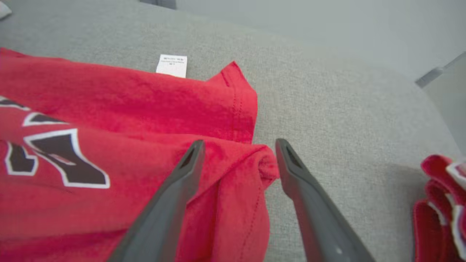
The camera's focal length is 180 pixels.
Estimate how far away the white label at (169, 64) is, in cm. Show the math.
Actual size: about 2.7 cm
Edge pixels: (158, 62), (186, 67)
Size in pixels = sqrt((186 - 158)^2 + (67 - 62)^2) = 28 px
Distance = focal length * actual size / size in pixels = 180 * 2.7 / 28 = 17.4 cm
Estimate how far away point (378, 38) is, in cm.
53.5
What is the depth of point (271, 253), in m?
0.120
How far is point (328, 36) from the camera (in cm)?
54.8
